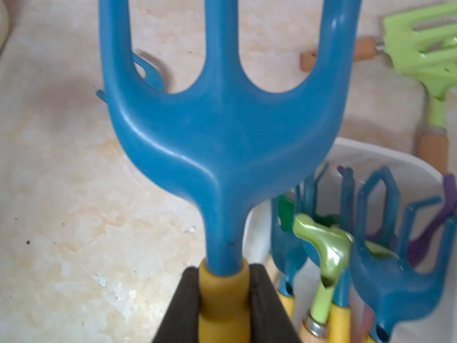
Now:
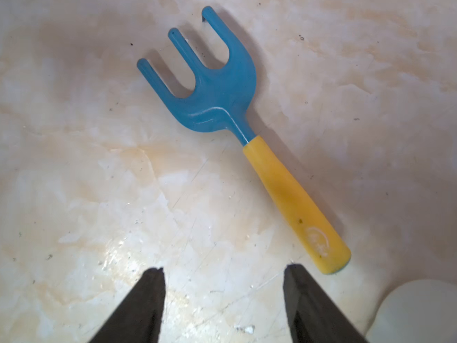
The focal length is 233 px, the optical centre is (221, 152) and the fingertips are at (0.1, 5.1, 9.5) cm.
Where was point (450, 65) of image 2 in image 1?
[277, 39]
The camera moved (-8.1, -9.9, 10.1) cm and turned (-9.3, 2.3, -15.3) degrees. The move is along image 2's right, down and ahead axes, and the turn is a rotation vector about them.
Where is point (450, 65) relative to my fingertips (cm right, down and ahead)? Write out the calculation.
Same point in image 1: (277, 39)
Lens distortion: small
Without the rotation = (277, 39) rotated by (9.3, -2.3, 15.3) degrees = (307, 10)
Parallax in x = 307 − 450 = -143 px
Pixels from centre = 307 − 221 = 86 px
Depth = (focal length × move right − pixels from centre × move ahead) ÷ parallax = (233 × (-8.1) − 86 × 10.1) ÷ (-143) = (-1887.3 − 868.6) ÷ (-143) = -2755.9 ÷ (-143) = 19.3 cm
Right of the camera ≈ 19.0 cm
Down from the camera ≈ -6.7 cm
From the fingertips = (right, down, depth) − fingertips = (19.0, -6.7, 19.3) − (0.1, 5.1, 9.5) = (18.9, -11.8, 9.8) cm
Would closing now pinch that exact spot? no
